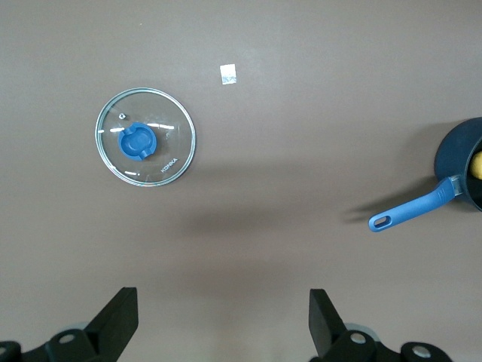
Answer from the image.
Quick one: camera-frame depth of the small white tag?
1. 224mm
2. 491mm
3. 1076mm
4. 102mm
2.
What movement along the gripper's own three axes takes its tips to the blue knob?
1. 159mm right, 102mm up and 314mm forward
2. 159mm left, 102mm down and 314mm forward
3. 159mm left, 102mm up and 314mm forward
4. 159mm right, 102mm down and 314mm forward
3.
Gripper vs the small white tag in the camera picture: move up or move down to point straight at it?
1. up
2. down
1.
